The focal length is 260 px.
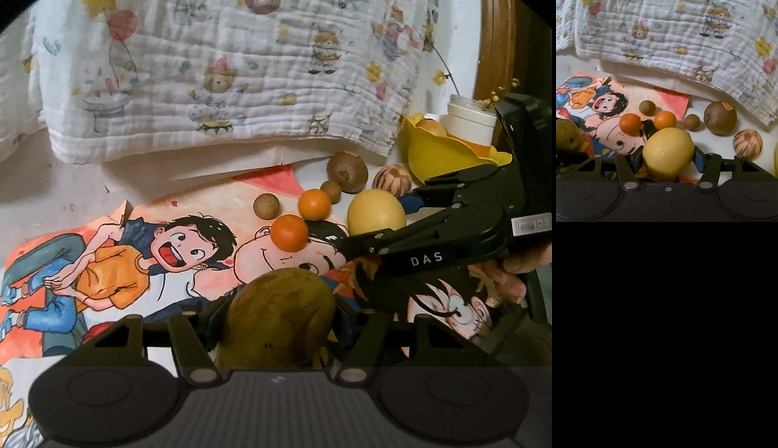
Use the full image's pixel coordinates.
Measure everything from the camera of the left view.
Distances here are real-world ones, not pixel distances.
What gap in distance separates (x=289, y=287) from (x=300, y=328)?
2.1cm

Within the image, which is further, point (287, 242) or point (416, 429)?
point (287, 242)

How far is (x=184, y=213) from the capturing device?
256mm

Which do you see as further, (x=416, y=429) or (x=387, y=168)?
(x=387, y=168)

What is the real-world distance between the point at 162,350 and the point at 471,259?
19.2 cm

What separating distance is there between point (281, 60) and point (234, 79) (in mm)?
54

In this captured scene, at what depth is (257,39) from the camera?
7.19 inches

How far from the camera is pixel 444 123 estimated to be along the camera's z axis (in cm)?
31.1

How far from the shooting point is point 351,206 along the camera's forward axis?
0.747ft

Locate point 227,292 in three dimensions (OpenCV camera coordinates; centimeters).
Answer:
(-3.8, 4.0, 18.8)

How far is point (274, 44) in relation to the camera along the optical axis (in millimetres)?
193

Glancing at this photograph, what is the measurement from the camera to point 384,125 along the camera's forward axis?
12.50 inches

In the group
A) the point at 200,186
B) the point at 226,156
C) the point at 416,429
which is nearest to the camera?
the point at 416,429

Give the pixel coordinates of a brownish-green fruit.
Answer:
(279, 317)

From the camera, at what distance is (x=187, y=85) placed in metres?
0.173

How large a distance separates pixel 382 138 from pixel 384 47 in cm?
13.7

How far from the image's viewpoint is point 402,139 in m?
0.374

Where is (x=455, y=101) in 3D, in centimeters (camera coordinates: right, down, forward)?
(26.0, -20.1, 26.7)
